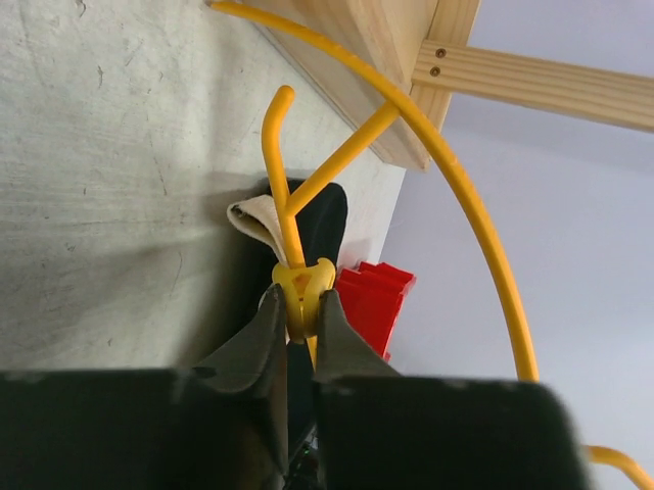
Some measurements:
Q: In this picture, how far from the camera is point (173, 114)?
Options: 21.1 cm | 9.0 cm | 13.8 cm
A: 13.8 cm
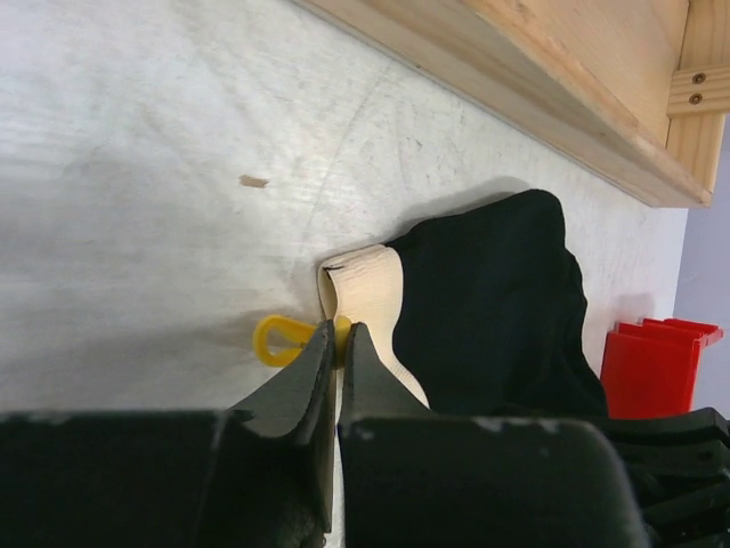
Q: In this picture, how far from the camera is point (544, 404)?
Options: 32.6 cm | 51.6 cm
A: 32.6 cm
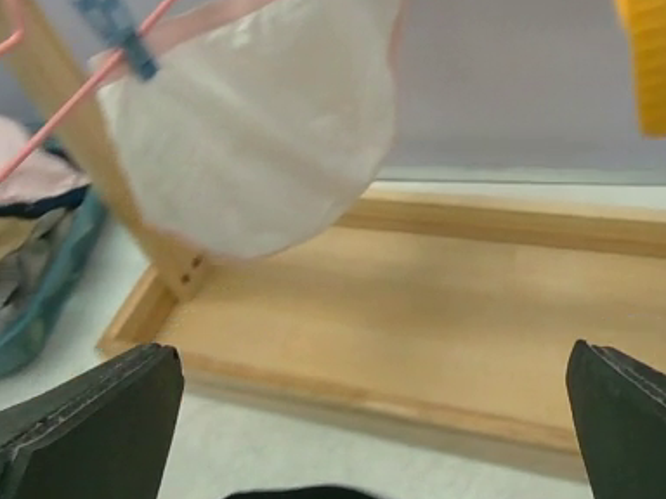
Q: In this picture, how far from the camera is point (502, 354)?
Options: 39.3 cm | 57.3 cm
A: 57.3 cm
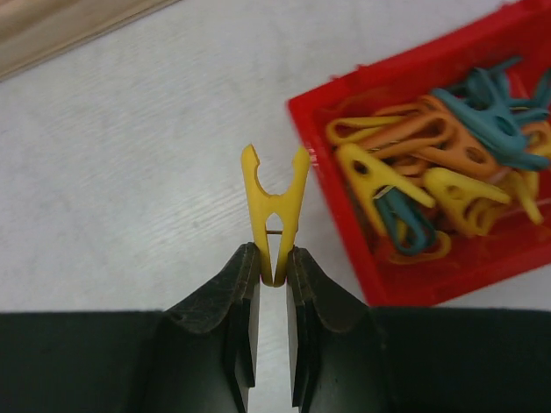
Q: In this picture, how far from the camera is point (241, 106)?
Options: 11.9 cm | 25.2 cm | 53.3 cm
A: 25.2 cm
